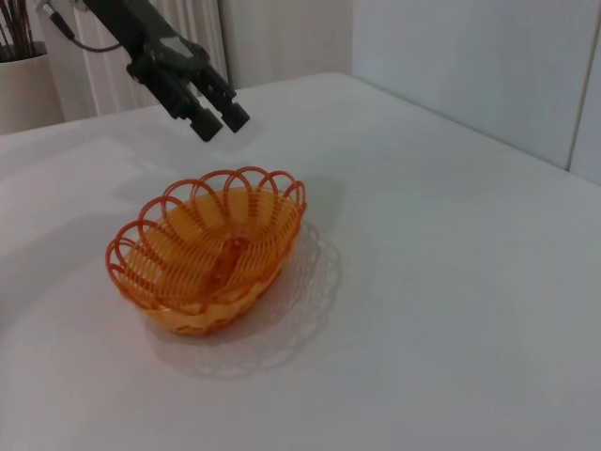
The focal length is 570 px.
Input: If I'm looking through this camera, how far away is the point at (x=5, y=30) (centimetres)? A rough figure will do.
Output: 159 cm.
Input: Tell me: the point at (x=351, y=267) or the point at (x=55, y=85), which is nearer the camera?
Output: The point at (x=351, y=267).
Input: How far from the camera would you say the point at (x=470, y=26) is (centimetres)? A rough figure will do.
Output: 59 cm.
Input: Give the depth of the point at (x=136, y=198) relative to the camera. (Unit: centimetres) A rough figure will do.
Output: 53 cm.
